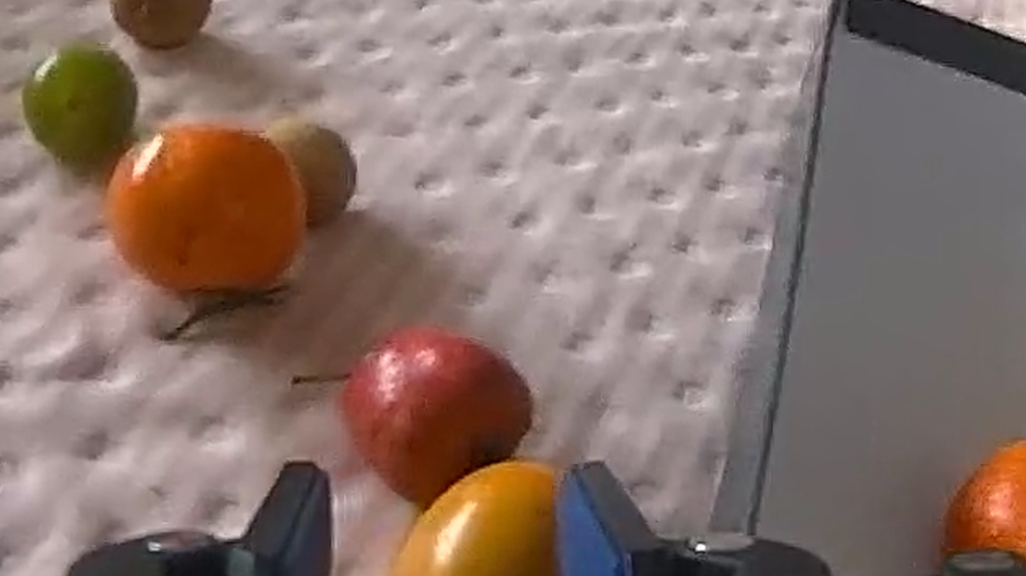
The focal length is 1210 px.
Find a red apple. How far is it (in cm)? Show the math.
Pixel: (435, 411)
Edges: (373, 470), (492, 351)
Apparent span = sqrt((492 - 373)^2 + (470 - 351)^2) = 168 px
True span ≈ 2.9 cm
Depth = focal length * true span / apparent span = 1210 * 2.9 / 168 = 20.9 cm
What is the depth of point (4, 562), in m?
0.185
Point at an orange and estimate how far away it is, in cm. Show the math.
Pixel: (200, 198)
Edges: (106, 208), (306, 208)
Apparent span = 306 - 106 = 200 px
True span ≈ 3.9 cm
Depth = focal length * true span / apparent span = 1210 * 3.9 / 200 = 23.6 cm
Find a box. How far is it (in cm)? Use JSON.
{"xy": [1004, 234], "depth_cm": 30.1}
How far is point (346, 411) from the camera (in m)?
0.211
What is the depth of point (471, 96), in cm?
31.6
